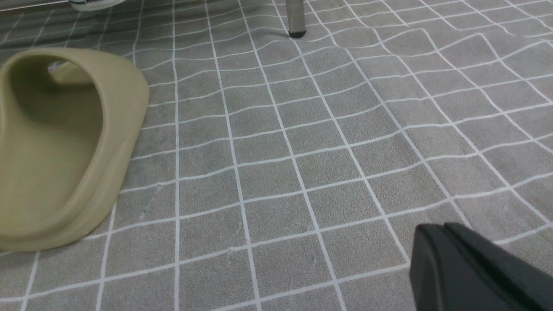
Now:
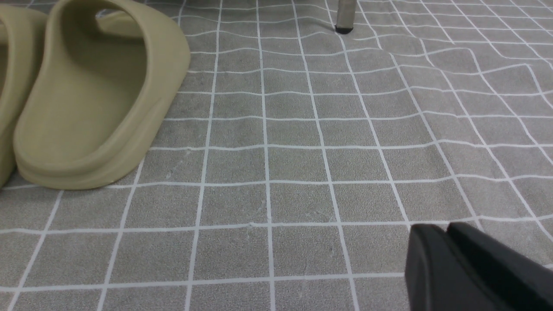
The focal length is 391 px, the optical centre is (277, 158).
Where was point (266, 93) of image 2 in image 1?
[229, 113]
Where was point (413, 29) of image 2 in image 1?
[366, 19]
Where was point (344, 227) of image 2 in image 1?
[323, 233]
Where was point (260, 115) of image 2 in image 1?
[226, 137]
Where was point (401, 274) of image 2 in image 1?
[384, 270]
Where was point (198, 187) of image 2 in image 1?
[173, 222]
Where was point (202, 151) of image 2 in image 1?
[173, 184]
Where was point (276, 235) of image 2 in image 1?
[257, 255]
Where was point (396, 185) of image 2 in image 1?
[369, 180]
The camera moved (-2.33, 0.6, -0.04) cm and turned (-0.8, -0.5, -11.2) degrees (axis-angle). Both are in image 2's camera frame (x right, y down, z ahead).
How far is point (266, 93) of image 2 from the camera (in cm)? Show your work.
In image 1: (229, 113)
Lens distortion: small
Corrected for the turn = (229, 113) rotated by (0.8, 0.5, 11.2) degrees = (243, 99)
Disparity in x = 243 - 266 = -23 px
Pixels from centre = 243 - 277 = -34 px
Depth = (focal length × move right - pixels from centre × move ahead) / disparity = (391 × (-2.33) - (-34) × (-0.04)) / (-23) = (-911.03 - 1.36) / (-23) = -912.39 / (-23) = 39.7 cm
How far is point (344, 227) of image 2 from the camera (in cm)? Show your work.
In image 1: (323, 233)
Lens distortion: small
Corrected for the turn = (323, 233) rotated by (0.8, 0.5, 11.2) degrees = (311, 235)
Disparity in x = 311 - 344 = -33 px
Pixels from centre = 311 - 277 = 34 px
Depth = (focal length × move right - pixels from centre × move ahead) / disparity = (391 × (-2.33) - 34 × (-0.04)) / (-33) = (-911.03 - (-1.36)) / (-33) = -909.67 / (-33) = 27.6 cm
